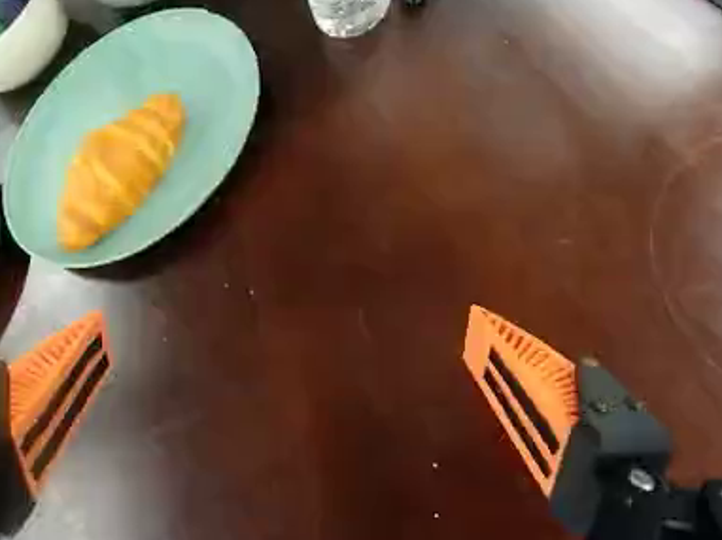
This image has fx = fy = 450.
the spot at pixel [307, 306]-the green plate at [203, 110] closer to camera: spot at pixel [307, 306]
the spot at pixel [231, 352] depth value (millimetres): 269
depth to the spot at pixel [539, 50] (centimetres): 29.4
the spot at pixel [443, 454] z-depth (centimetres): 23.0
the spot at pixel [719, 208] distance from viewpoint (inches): 9.5
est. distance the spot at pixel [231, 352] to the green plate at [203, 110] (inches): 7.7
